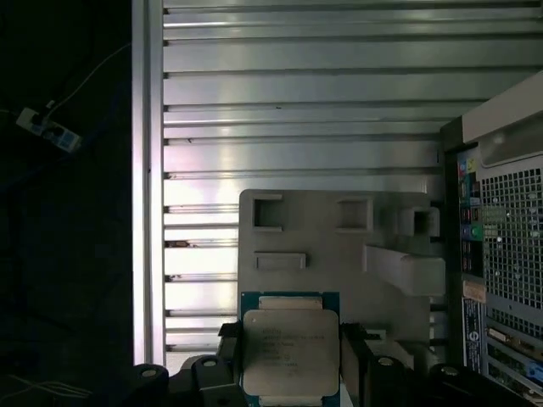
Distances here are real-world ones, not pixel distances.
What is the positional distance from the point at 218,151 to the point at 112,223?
951 mm

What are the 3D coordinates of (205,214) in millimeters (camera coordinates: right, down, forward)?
(-76, 8, 389)

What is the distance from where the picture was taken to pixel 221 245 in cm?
38.7

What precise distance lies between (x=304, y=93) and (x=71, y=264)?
1136mm

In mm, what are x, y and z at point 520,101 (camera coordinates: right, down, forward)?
(192, -82, 255)

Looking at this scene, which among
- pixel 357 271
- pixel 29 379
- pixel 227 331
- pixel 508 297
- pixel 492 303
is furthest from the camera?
pixel 29 379

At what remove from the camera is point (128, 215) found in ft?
3.905

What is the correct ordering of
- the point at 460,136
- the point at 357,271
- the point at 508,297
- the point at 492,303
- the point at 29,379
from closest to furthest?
the point at 508,297, the point at 492,303, the point at 460,136, the point at 357,271, the point at 29,379

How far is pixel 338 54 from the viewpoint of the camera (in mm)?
395

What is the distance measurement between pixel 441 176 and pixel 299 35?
0.236 metres

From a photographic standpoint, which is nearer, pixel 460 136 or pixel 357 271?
pixel 460 136

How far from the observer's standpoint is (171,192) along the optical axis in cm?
38.9

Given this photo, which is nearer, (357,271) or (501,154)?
(501,154)

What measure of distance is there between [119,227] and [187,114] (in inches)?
36.51

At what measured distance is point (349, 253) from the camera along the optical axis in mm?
379

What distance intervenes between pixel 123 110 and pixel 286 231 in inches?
42.33

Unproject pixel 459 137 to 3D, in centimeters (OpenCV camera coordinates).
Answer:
(19.3, -7.2, 34.1)

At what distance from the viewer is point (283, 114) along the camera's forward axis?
39.3cm

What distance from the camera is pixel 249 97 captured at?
39.4 cm

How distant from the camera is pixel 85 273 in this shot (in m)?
1.180

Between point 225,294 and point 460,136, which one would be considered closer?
point 460,136

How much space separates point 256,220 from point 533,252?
24.6 centimetres

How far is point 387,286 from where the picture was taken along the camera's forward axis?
1.239 feet
